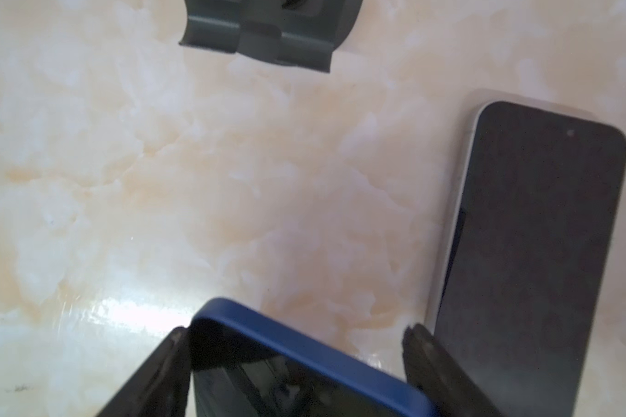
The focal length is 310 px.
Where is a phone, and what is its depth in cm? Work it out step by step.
Pixel: (511, 309)
Edges: (442, 255), (599, 289)
Span in pixels = √((599 − 442)² + (289 − 255)²) = 161 px
Actual span ≈ 7.3 cm
Distance = focal length × actual span / span in pixels = 310 × 7.3 / 161 = 14.1 cm
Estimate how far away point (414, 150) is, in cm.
14.9
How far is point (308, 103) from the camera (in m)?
0.149
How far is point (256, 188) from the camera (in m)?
0.147
